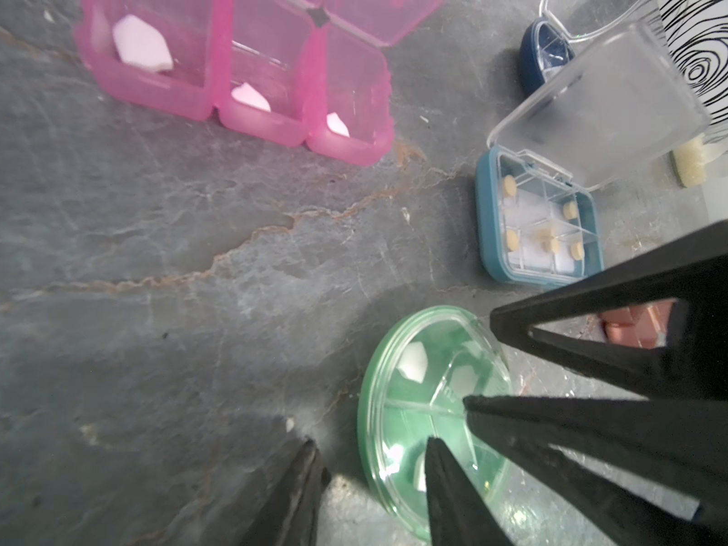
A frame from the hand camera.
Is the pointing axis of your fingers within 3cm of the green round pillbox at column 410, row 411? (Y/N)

Y.

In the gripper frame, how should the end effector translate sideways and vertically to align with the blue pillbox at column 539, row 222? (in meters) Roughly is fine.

Move 0.11m to the right and 0.03m up.

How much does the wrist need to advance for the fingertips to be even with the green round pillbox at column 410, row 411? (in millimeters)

21mm ahead.

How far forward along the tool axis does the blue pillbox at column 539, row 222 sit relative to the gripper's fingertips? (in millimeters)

Around 122mm forward.

